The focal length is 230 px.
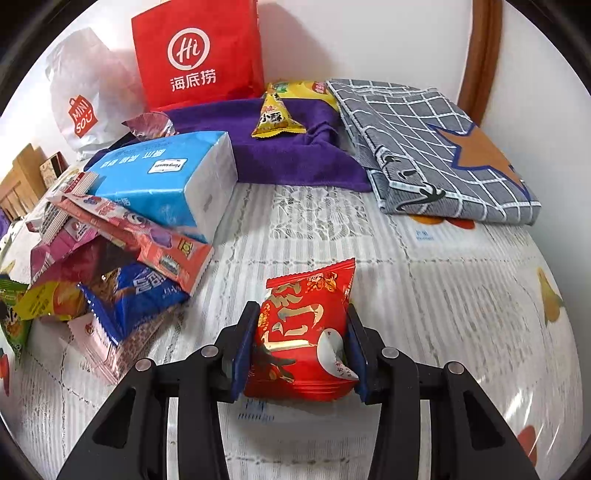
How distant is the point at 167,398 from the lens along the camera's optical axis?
0.062 m

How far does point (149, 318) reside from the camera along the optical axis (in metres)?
0.104

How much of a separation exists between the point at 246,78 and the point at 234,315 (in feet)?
1.194

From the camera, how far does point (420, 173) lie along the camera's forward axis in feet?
0.534

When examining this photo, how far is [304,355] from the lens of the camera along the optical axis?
82 millimetres

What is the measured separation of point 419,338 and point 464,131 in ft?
1.178

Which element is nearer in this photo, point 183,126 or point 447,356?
point 447,356

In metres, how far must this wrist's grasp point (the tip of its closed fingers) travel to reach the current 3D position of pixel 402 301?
0.064

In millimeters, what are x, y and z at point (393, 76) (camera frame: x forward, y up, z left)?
(354, 376, -202)

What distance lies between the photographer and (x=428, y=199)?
159 millimetres

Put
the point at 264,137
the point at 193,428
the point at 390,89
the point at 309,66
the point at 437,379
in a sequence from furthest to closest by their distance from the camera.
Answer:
the point at 309,66 → the point at 390,89 → the point at 264,137 → the point at 437,379 → the point at 193,428

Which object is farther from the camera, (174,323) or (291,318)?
(174,323)

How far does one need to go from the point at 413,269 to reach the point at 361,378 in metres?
0.100

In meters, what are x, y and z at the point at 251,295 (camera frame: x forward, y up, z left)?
(0.133, -0.027, 0.029)

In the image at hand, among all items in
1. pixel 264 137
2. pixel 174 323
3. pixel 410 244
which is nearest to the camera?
pixel 174 323

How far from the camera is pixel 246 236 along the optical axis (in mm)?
164

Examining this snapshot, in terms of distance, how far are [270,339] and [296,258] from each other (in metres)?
0.070

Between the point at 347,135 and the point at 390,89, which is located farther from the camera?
the point at 390,89

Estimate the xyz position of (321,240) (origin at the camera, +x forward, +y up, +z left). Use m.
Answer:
(0.162, 0.008, -0.015)

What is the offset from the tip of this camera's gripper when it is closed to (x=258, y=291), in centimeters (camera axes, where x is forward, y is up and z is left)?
(0.6, 1.2, 2.6)

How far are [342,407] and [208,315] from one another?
0.090 meters

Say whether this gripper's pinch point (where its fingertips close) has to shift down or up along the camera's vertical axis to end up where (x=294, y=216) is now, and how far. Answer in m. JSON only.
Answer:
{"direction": "up", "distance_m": 0.063}

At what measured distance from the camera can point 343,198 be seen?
0.632ft

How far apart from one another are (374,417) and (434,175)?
0.618 feet

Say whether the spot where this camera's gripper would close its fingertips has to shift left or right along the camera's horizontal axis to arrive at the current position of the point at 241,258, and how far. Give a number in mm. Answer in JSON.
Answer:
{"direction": "left", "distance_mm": 41}

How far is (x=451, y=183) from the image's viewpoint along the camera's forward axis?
16.8 centimetres

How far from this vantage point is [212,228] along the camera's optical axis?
0.156 m
